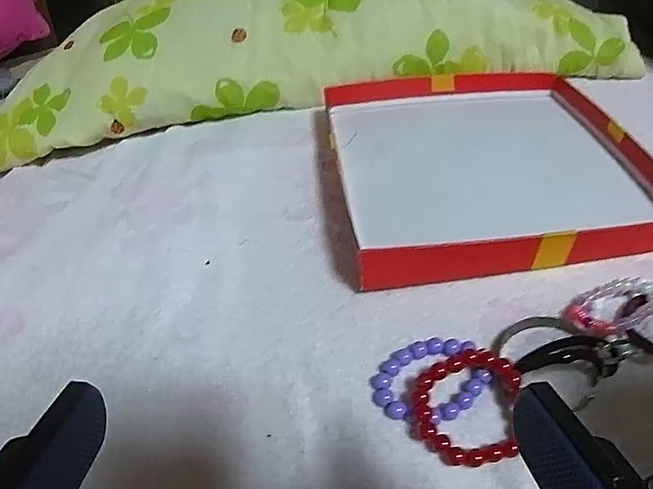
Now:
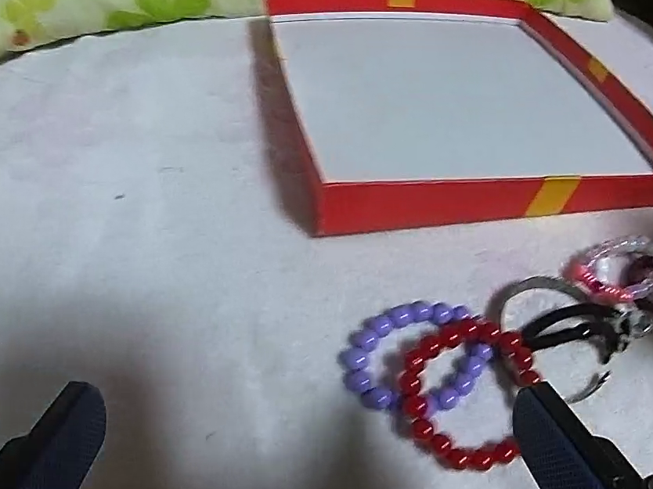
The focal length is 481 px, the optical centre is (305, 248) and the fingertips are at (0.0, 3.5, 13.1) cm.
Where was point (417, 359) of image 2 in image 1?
[427, 380]
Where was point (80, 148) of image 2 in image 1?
[173, 224]
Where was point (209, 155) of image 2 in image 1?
[278, 230]
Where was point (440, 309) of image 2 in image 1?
[450, 344]
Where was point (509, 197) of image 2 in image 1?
[518, 253]
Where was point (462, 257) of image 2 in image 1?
[475, 303]
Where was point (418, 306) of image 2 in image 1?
[433, 341]
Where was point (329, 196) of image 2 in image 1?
[366, 260]
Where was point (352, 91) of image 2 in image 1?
[395, 172]
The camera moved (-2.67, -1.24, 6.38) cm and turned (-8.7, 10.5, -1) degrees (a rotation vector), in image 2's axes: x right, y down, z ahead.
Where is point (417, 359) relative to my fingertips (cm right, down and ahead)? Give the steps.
In image 1: (427, 380)
Lens distortion: small
With the camera's turn undone = (427, 380) rotated by (8.7, -10.5, 1) degrees = (333, 303)
Parallax in x = 333 − 417 = -84 px
Pixels from centre = 333 − 305 = 28 px
Depth = (focal length × move right − pixels from centre × move ahead) / parallax = (481 × (-2.67) − 28 × 6.38) / (-84) = (-1284.27 − 178.64) / (-84) = -1462.91 / (-84) = 17.4 cm
Right of the camera ≈ 4.2 cm
Down from the camera ≈ 4.2 cm
From the fingertips = (right, down, depth) − fingertips = (4.2, 4.2, 17.4) − (0.0, 3.5, 13.1) = (4.2, 0.7, 4.3) cm
Between the fingers? no
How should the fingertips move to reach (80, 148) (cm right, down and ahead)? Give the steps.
In image 1: (173, 224)
Lens distortion: too large to triangulate
Depth ≈ 28.3 cm
Right of the camera ≈ -14.6 cm
Down from the camera ≈ -6.5 cm
From the fingertips = (right, down, depth) − fingertips = (-14.6, -6.5, 28.3) − (0.0, 3.5, 13.1) = (-14.6, -10.0, 15.2) cm
Between the fingers? no
